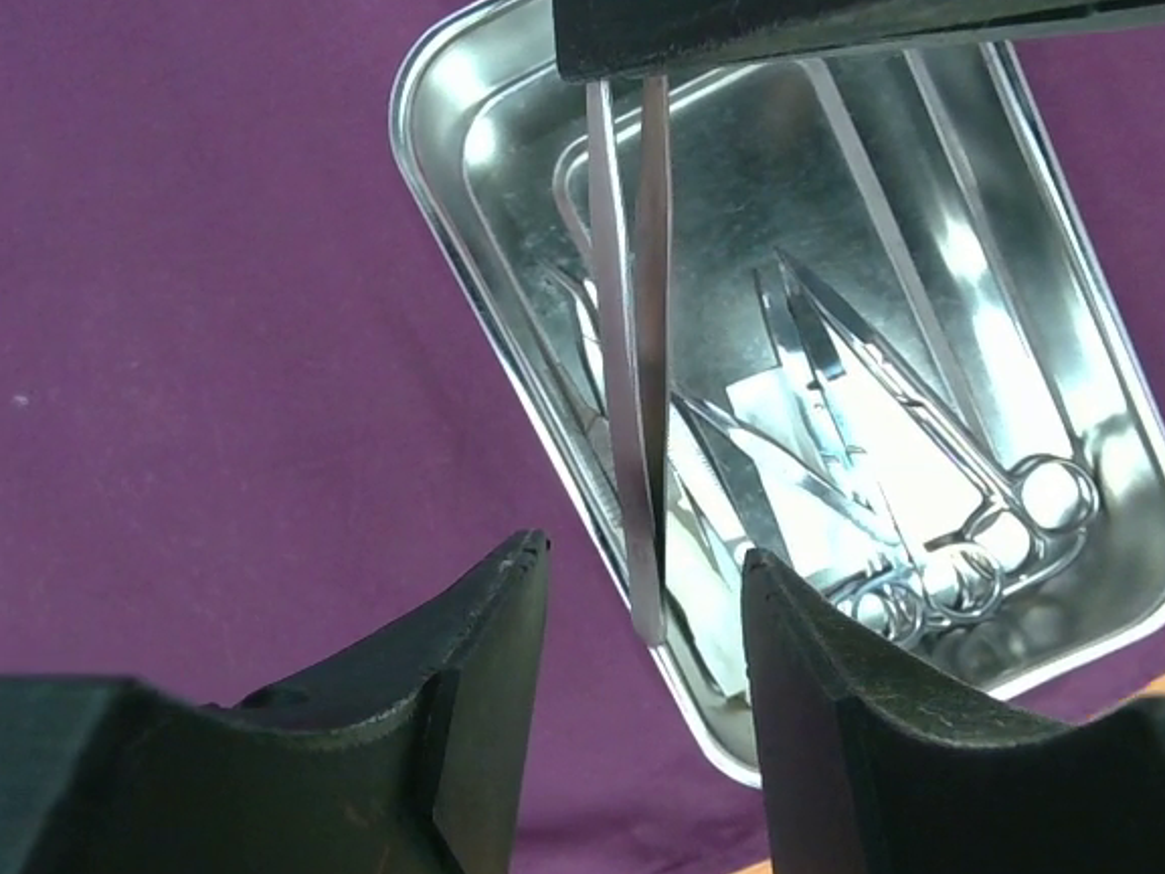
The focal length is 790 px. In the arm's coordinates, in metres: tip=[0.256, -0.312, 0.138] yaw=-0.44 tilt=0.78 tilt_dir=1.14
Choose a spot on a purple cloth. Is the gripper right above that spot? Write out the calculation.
Purple cloth: pixel (261, 435)
Where the gripper would land: (649, 486)
Gap right in the picture ~ -0.132 m
Gap up in the picture ~ 0.014 m
Picture right, in the arm's axes = (cos(yaw), sin(yaw)) = (cos(-0.44), sin(-0.44)) = (0.905, -0.426)
Picture up, in the arm's axes = (-sin(yaw), cos(yaw)) = (0.426, 0.905)
Move = gap right * picture right + gap up * picture up = -0.132 * (0.905, -0.426) + 0.014 * (0.426, 0.905) = (-0.113, 0.069) m
New position = tip + move = (0.256, -0.312) + (-0.113, 0.069) = (0.143, -0.243) m
Length of the move = sqrt((-0.113)**2 + 0.069**2) = 0.132 m
Lined up (within 0.02 m)? 0.132 >= 0.02, so no
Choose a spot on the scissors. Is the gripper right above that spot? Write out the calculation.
Scissors: pixel (1052, 537)
Where the gripper would land: (649, 486)
Gap right in the picture ~ 0.137 m
Gap up in the picture ~ -0.015 m
Picture right, in the arm's axes = (cos(yaw), sin(yaw)) = (cos(-0.44), sin(-0.44)) = (0.905, -0.426)
Picture up, in the arm's axes = (-sin(yaw), cos(yaw)) = (0.426, 0.905)
Move = gap right * picture right + gap up * picture up = 0.137 * (0.905, -0.426) + (-0.015) * (0.426, 0.905) = (0.118, -0.072) m
New position = tip + move = (0.256, -0.312) + (0.118, -0.072) = (0.374, -0.384) m
Length of the move = sqrt(0.118**2 + (-0.072)**2) = 0.138 m
Lined up (within 0.02 m)? 0.138 >= 0.02, so no
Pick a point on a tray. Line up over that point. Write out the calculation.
Tray: pixel (901, 170)
Where the gripper would land: (649, 486)
Gap right in the picture ~ 0.078 m
Gap up in the picture ~ 0.104 m
Picture right, in the arm's axes = (cos(yaw), sin(yaw)) = (cos(-0.44), sin(-0.44)) = (0.905, -0.426)
Picture up, in the arm's axes = (-sin(yaw), cos(yaw)) = (0.426, 0.905)
Move = gap right * picture right + gap up * picture up = 0.078 * (0.905, -0.426) + 0.104 * (0.426, 0.905) = (0.115, 0.061) m
New position = tip + move = (0.256, -0.312) + (0.115, 0.061) = (0.371, -0.251) m
Length of the move = sqrt(0.115**2 + 0.061**2) = 0.130 m
Lined up before the move (within 0.02 m)? 0.130 >= 0.02, so no
